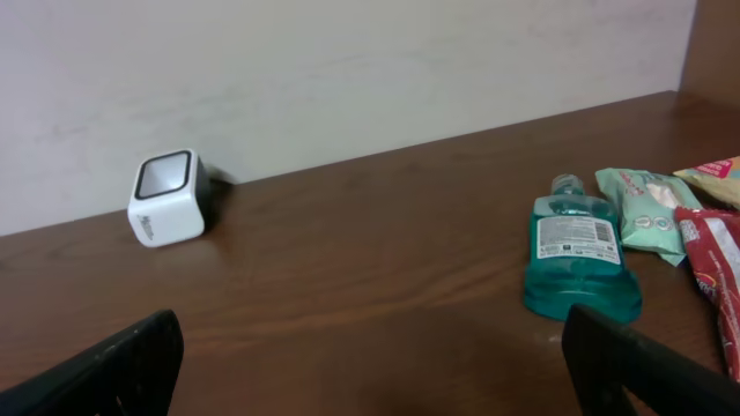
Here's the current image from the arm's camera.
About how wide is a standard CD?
About 12 centimetres
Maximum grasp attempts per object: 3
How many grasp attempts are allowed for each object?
Up to 3 grasp attempts are allowed per object.
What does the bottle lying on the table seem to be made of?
Clear plastic
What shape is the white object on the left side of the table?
It is roughly a cube with rounded edges.
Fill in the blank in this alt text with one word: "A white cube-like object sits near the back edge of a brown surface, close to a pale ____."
Wall
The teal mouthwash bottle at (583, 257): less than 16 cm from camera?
No
